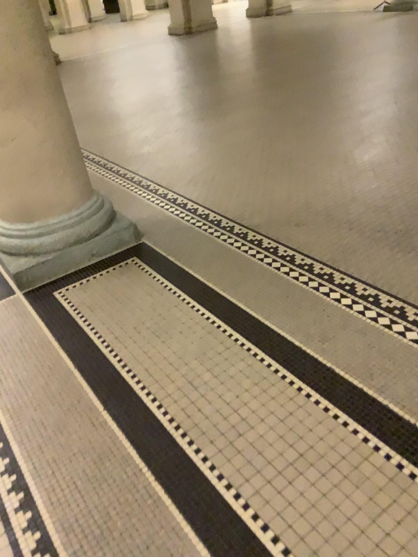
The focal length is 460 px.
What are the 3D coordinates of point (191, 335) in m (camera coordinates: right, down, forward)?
(-0.07, 0.27, 1.95)

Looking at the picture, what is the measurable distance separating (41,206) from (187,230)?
0.84 meters

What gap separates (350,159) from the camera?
3379 mm

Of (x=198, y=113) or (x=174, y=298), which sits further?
(x=198, y=113)

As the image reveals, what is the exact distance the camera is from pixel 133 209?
3150mm

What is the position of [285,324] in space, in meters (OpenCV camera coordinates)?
(0.33, 0.22, 1.94)

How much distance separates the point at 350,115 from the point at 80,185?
2.82 m

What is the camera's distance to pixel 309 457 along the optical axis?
1.40 m

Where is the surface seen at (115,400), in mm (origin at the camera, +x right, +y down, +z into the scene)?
(-340, 470, 1691)

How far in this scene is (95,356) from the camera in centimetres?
191

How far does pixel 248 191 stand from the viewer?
3.13 meters

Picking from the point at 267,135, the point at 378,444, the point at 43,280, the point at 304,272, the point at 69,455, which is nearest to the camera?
the point at 378,444

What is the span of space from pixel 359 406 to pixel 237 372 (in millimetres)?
451

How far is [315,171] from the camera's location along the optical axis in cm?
327

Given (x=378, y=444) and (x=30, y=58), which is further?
(x=30, y=58)

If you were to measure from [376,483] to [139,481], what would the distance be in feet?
2.28

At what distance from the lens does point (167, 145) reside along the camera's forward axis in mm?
4207

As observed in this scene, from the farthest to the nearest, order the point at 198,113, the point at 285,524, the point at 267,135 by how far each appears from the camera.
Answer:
the point at 198,113
the point at 267,135
the point at 285,524

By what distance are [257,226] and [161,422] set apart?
1447 mm

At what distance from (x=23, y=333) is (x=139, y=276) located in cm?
62

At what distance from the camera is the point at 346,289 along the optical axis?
6.86 feet

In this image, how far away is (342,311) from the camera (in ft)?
6.47

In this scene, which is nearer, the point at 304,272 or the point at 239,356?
the point at 239,356
